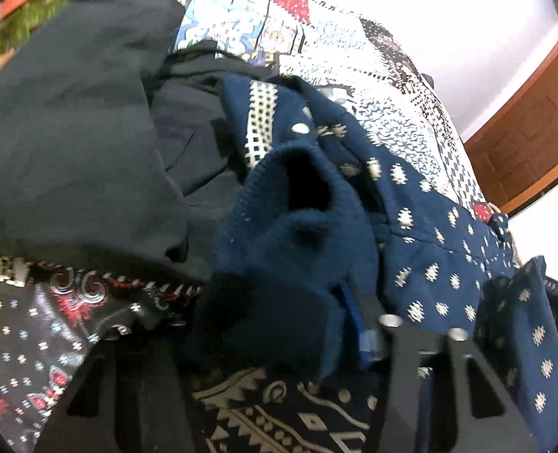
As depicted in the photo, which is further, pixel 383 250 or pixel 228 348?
pixel 383 250

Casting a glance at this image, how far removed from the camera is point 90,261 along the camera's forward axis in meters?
0.055

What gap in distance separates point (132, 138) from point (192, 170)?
0.047 m

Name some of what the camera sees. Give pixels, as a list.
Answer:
- ribbed blue cuff [304, 182]
- dark grey garment [71, 120]

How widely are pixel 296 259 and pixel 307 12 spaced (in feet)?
1.866

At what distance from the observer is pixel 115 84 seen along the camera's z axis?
0.275ft

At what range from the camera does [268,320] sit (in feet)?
0.248

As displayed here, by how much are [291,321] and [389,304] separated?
0.213 ft

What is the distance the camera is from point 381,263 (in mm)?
117

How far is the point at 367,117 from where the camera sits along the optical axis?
0.205 metres

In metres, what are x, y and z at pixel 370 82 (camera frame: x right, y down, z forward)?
(0.108, -0.169, 0.228)

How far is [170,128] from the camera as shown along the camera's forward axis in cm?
11.8

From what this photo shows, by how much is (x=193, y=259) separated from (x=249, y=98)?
3.03 inches

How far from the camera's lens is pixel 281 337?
3.02 inches

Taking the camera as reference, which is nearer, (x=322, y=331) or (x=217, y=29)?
(x=322, y=331)

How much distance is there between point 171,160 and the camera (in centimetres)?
11.3

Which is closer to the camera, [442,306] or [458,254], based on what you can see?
[442,306]

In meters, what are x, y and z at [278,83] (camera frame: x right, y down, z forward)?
(-0.001, -0.081, 0.118)
